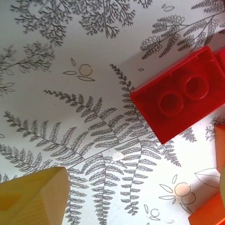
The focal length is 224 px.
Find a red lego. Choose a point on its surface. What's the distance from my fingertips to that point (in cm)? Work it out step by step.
Where the fingertips would meet: pixel (144, 175), depth ≈ 9.4 cm
Red lego: pixel (182, 94), depth ≈ 11.8 cm
Forward = object depth − fingertip depth = 11.8 − 9.4 = 2.4 cm
Right of the fingertips ≈ 2.1 cm
Down from the fingertips ≈ -3.4 cm
Total distance = √(forward² + right² + down²) = √(2.4² + 2.1² + (-3.4)²) = 4.7 cm
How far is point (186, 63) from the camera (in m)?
0.115
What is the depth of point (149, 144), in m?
0.143
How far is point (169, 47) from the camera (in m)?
0.135
